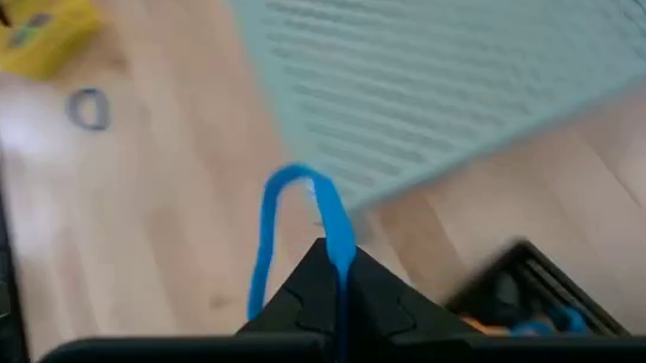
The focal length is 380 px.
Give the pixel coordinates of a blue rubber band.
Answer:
(284,217)

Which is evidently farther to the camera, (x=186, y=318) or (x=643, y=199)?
(x=186, y=318)

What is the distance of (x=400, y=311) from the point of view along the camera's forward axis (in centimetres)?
6.6

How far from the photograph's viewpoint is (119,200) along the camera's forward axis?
430 mm

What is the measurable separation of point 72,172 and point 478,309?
0.472 m

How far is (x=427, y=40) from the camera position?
0.804 ft

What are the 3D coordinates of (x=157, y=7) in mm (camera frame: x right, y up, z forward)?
(-216, 227, 492)

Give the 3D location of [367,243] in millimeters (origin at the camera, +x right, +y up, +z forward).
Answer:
(41, -58, 357)

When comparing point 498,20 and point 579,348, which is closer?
point 579,348

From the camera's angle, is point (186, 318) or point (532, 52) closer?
point (532, 52)

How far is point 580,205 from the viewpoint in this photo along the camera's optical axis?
326mm

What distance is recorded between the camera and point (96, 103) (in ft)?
1.561

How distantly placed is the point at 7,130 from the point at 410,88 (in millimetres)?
556

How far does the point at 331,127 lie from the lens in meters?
0.244

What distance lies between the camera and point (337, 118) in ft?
0.802

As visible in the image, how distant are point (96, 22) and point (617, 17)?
559 millimetres

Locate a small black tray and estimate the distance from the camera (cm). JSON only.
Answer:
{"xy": [520, 282], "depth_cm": 31.7}

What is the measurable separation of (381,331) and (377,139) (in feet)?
0.591

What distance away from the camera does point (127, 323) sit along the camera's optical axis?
1.274 feet
